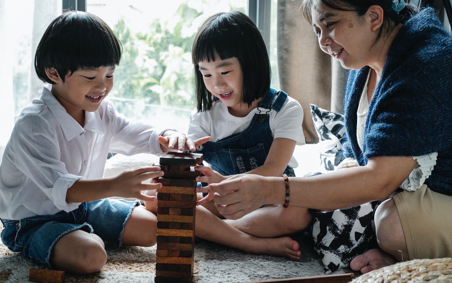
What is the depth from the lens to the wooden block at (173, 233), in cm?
98.5
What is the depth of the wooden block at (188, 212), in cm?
97.8
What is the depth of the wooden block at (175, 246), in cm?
98.8
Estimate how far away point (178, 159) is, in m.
0.97
